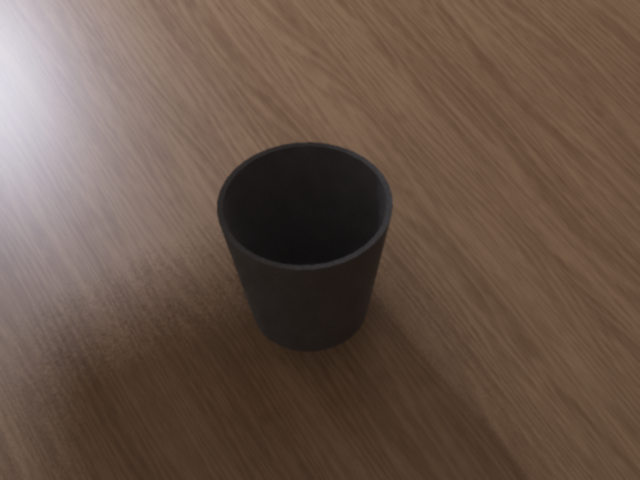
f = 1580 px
* **distance from camera to the cup at (306,227) (millimetres):** 879
* **range pixel (584,379) to the cup at (306,227) (millimetres):** 173
* **closer: pixel (358,325) or pixel (289,2):** pixel (358,325)
* **camera range to pixel (323,126) (millimetres):** 975
* **measured distance pixel (323,126) to pixel (266,299) (millimetres):** 186
